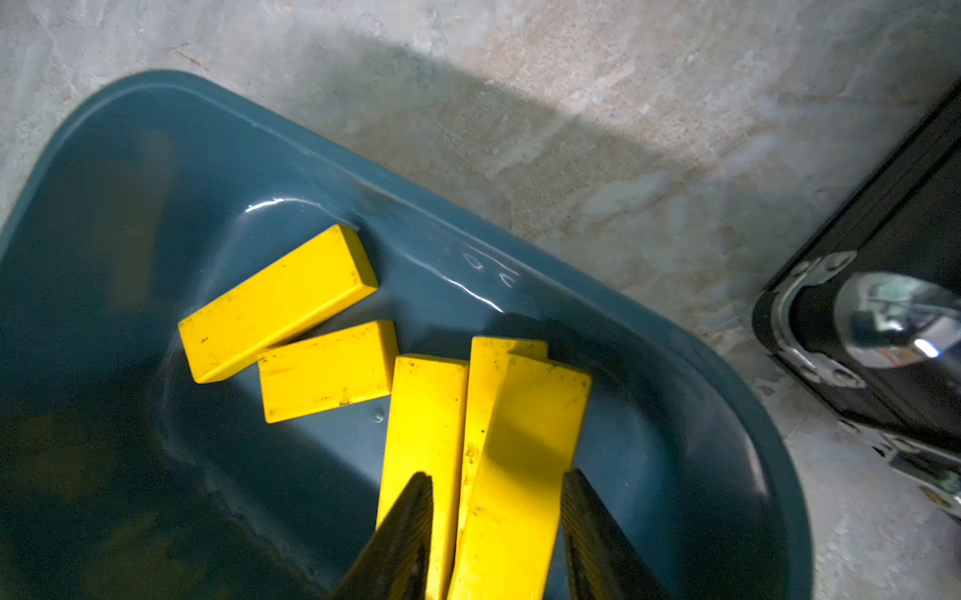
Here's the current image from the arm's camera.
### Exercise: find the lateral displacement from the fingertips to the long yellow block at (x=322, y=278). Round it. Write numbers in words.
Left by seven centimetres

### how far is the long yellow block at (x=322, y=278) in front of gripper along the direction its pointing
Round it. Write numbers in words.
Six centimetres

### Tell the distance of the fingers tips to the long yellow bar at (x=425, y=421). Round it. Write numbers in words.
Four centimetres

